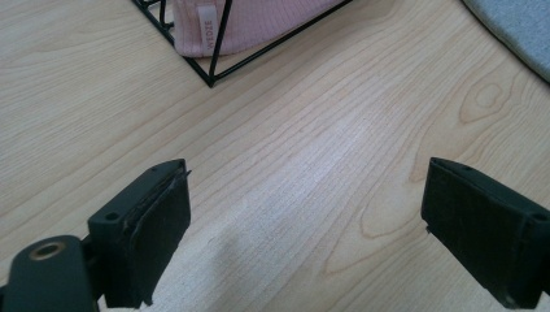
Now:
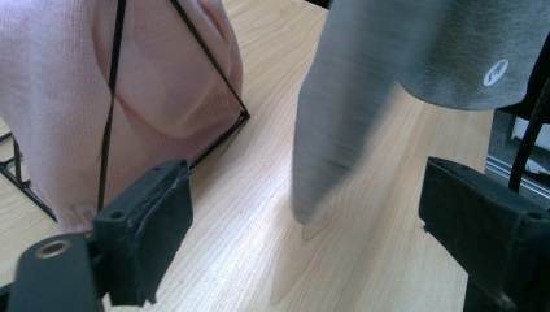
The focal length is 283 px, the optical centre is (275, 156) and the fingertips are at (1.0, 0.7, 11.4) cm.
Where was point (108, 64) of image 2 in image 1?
out of view
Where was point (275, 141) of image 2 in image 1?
[430, 5]
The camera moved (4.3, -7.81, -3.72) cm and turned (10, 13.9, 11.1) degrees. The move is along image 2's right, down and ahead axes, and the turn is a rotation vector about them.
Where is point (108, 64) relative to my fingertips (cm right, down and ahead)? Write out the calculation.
Same point in image 1: out of view, so can't triangulate
Depth by eye ≈ 13.9 cm
Right of the camera = (x - centre x) × depth / focal length = (108 - 275) × 13.9 / 283 = -8.2 cm
Down from the camera = (y - centre y) × depth / focal length = (64 - 156) × 13.9 / 283 = -4.5 cm
Offset = (right, down, depth) - fingertips = (-8.2, -4.5, 13.9) - (1.0, 0.7, 11.4) = (-9.2, -5.2, 2.5) cm
If I closed now, would that point be between the fingertips? no
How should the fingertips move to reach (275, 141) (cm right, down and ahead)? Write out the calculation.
Same point in image 1: (430, 5)
Lens distortion: small
With the camera's turn undone = (430, 5) rotated by (-10, -13.9, -11.1) degrees = (320, 56)
Disparity in y = 56 - 141 = -85 px
Pixels from centre = 56 - 156 = -100 px
Depth = (focal length × move down - pixels from centre × move ahead) / disparity = (283 × (-7.81) - (-100) × (-3.72)) / (-85) = (-2210.23 - 372) / (-85) = -2582.23 / (-85) = 30.4 cm
Right of the camera = (x - centre x) × depth / focal length = (275 - 275) × 30.4 / 283 = 0.0 cm
Down from the camera = (y - centre y) × depth / focal length = (141 - 156) × 30.4 / 283 = -1.6 cm
Offset = (right, down, depth) - fingertips = (0.0, -1.6, 30.4) - (1.0, 0.7, 11.4) = (-1.0, -2.3, 19.0) cm
If I closed now, would that point be between the fingertips? no
